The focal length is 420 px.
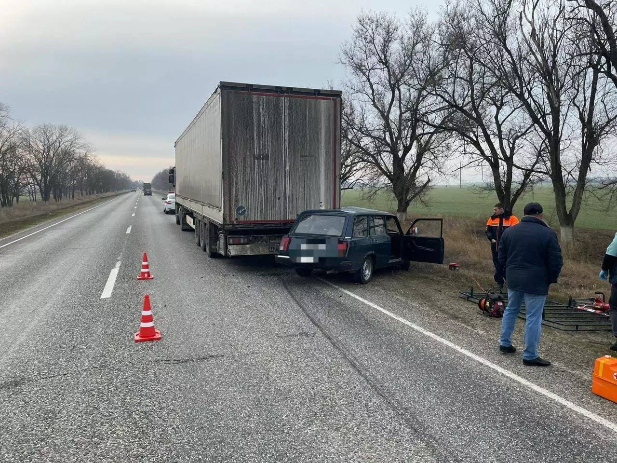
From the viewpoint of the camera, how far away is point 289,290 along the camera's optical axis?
8156 millimetres

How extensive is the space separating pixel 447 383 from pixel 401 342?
1.16 metres

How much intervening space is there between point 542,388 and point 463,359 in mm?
870

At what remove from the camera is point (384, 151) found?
23.6 metres

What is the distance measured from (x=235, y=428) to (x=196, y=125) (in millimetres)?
11097

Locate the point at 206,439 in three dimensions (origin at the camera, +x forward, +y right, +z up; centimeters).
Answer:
(314, -76, -154)

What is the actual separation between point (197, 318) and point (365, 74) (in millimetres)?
21440

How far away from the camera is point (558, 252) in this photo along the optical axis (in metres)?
4.55

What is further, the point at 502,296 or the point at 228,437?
the point at 502,296

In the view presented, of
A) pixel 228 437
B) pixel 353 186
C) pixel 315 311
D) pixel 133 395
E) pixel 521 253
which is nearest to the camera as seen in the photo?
pixel 228 437

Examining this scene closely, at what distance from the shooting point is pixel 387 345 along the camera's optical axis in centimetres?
516

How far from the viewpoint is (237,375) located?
4273 mm

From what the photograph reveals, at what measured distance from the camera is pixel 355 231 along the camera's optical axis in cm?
840

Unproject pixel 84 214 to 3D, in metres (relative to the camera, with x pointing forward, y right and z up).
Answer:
(32.03, -16.90, 1.26)

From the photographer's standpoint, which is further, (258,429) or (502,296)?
(502,296)

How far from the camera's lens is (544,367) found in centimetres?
458

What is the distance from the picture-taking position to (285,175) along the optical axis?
9.57 m

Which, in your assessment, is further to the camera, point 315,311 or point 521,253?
point 315,311

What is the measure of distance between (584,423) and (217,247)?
819 centimetres

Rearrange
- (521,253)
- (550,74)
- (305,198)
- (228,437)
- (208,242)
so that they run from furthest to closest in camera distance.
(550,74)
(208,242)
(305,198)
(521,253)
(228,437)

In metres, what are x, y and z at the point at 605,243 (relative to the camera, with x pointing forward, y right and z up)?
(20.77, 14.55, -0.58)

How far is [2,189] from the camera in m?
44.0

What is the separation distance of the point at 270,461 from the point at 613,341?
509cm
